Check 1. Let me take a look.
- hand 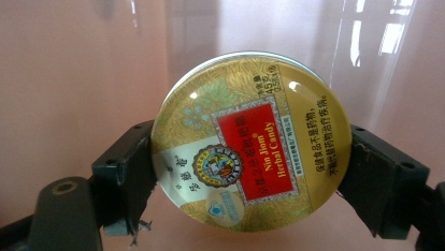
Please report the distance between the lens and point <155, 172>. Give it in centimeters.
8.3

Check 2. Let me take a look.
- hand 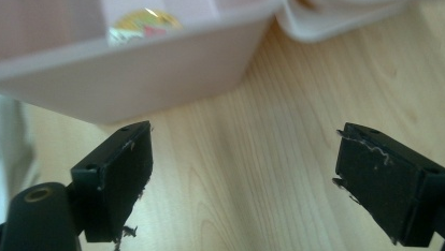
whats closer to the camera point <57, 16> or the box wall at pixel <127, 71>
box wall at pixel <127, 71>

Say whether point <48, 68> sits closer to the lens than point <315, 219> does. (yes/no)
Yes

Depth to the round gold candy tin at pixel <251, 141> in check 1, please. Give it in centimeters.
7.7

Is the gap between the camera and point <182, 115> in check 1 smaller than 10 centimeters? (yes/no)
Yes

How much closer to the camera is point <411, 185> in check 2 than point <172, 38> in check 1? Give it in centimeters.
8.4

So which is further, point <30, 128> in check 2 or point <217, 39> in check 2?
point <30, 128> in check 2

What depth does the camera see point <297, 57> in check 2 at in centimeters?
23.3

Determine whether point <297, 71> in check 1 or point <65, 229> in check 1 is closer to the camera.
point <65, 229> in check 1

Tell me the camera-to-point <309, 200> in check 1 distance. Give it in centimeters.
8.4

